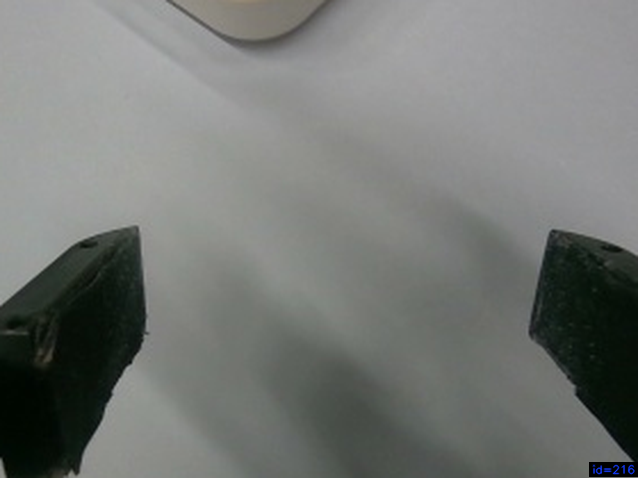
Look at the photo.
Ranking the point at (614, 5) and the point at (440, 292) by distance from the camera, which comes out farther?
the point at (614, 5)
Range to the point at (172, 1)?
18.2 cm
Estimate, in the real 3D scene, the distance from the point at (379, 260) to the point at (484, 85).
7.2 cm
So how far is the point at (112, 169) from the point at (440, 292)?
11.2 cm
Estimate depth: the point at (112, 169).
16.1 cm
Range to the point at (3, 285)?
14.9 cm
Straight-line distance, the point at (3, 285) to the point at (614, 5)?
22.7 cm
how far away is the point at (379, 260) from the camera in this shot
15.1 cm
